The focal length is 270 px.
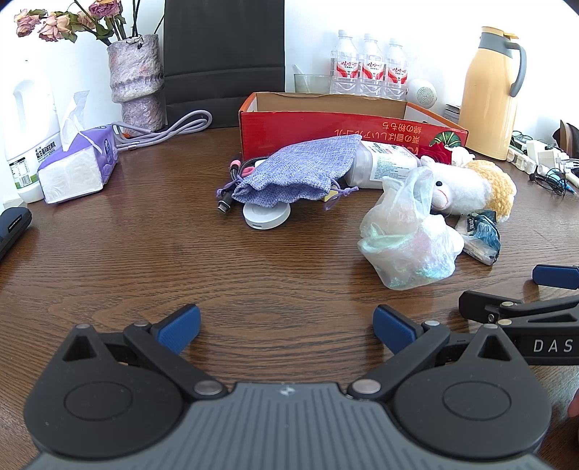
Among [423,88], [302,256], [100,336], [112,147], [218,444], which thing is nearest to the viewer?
[218,444]

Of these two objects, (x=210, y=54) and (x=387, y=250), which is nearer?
(x=387, y=250)

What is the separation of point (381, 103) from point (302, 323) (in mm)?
510

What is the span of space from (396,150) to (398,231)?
6.95 inches

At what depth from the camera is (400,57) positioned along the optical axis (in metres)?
0.483

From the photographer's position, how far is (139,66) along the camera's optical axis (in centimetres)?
41.7

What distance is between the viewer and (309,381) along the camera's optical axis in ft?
0.401

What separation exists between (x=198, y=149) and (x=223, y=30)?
10.42 inches

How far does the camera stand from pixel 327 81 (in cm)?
52.6

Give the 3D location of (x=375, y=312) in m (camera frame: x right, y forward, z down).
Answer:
(0.047, 0.137, 0.038)

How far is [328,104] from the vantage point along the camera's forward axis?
48.9 cm

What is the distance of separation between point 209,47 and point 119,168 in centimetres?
29.6

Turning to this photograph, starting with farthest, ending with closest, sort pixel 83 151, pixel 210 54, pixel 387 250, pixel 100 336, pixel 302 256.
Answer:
pixel 210 54
pixel 83 151
pixel 302 256
pixel 387 250
pixel 100 336

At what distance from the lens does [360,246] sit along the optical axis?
167mm

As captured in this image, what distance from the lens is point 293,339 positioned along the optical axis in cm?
14.5

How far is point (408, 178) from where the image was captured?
0.476 feet

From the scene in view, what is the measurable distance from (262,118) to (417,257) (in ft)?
0.819

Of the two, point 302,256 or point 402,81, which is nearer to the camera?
point 302,256

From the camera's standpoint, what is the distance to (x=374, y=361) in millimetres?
132

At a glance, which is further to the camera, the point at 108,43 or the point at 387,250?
the point at 108,43

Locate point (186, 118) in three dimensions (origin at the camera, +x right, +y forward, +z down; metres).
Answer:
(-0.196, 0.454, -0.238)

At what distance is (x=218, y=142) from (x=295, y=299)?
35.8cm

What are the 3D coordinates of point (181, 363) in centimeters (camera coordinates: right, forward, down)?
(-3.1, 6.8, 3.5)
